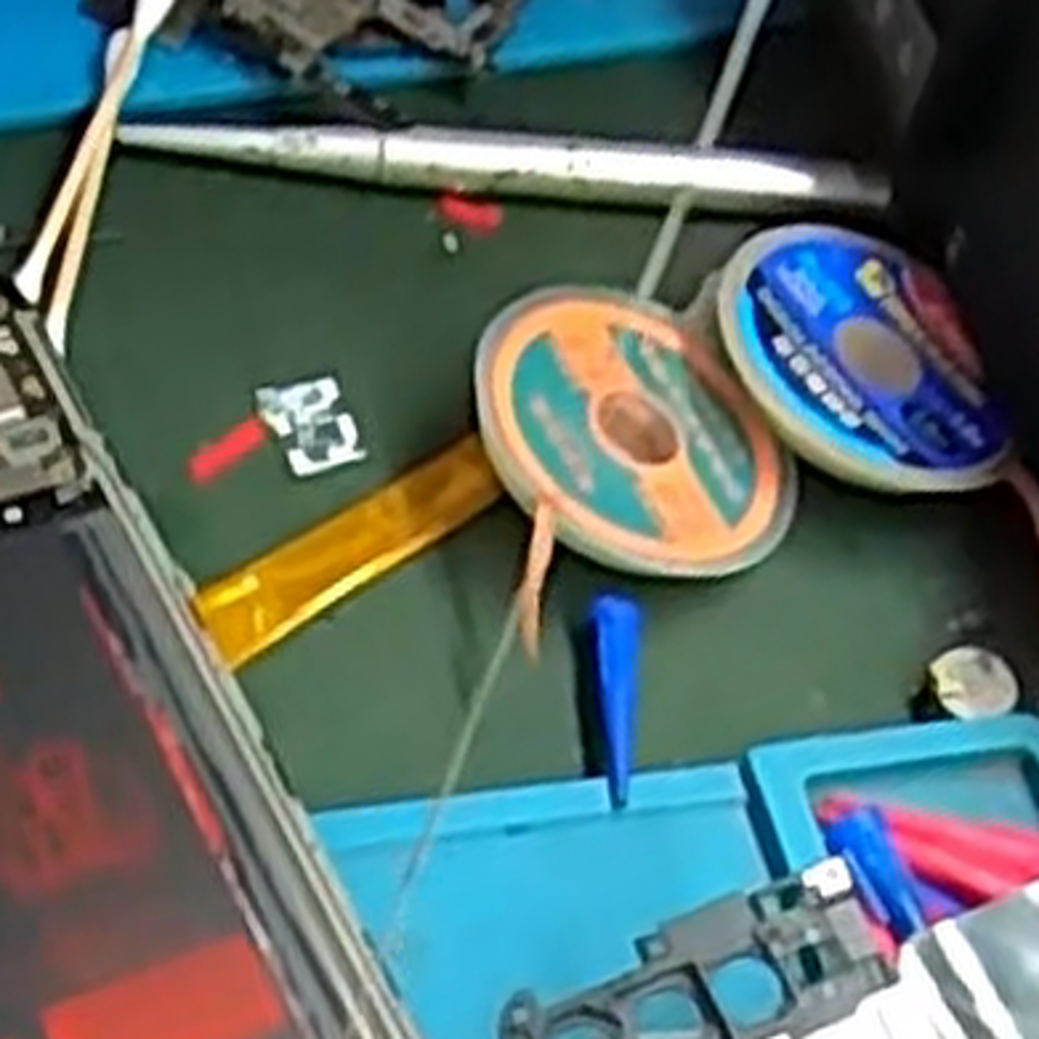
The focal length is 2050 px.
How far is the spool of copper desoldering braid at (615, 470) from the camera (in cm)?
26.7
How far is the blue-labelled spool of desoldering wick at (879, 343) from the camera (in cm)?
27.5
